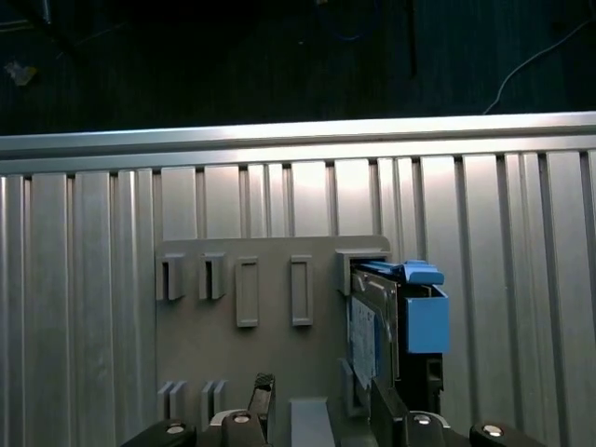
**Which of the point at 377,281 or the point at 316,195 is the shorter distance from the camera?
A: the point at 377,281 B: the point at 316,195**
A

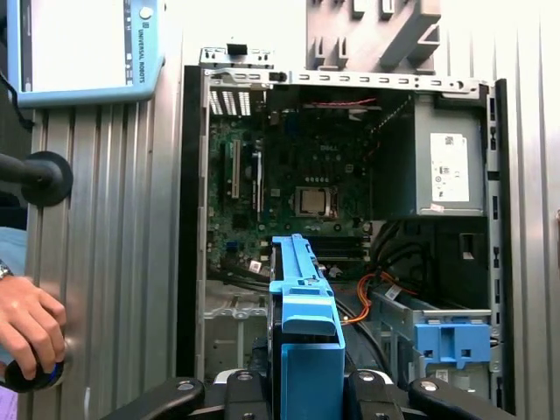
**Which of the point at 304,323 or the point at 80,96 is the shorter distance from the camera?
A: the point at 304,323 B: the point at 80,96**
A

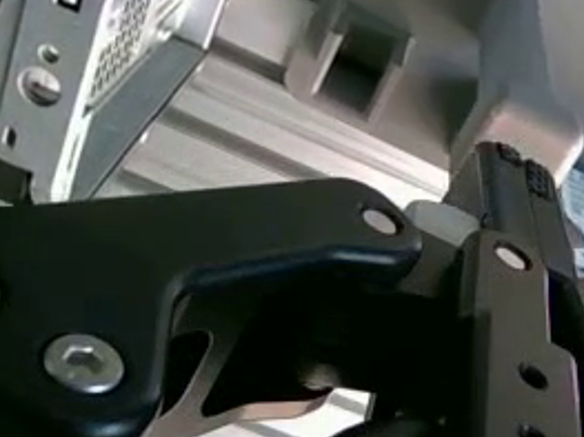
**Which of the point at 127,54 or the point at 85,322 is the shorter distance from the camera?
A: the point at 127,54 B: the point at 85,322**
B

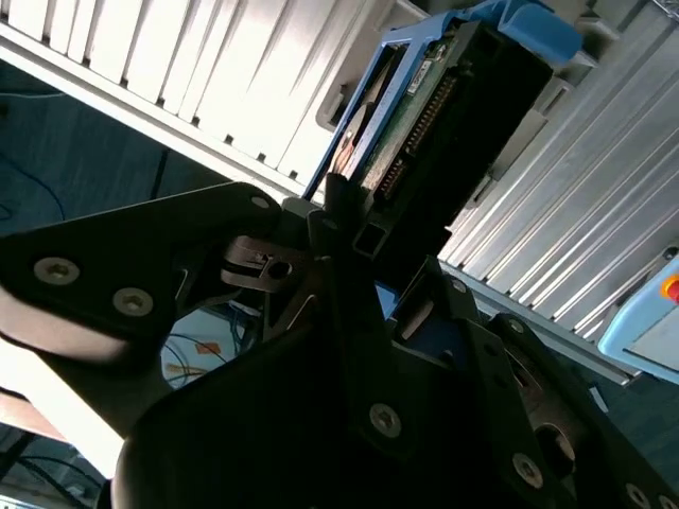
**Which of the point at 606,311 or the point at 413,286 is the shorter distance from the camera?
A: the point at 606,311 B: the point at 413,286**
B

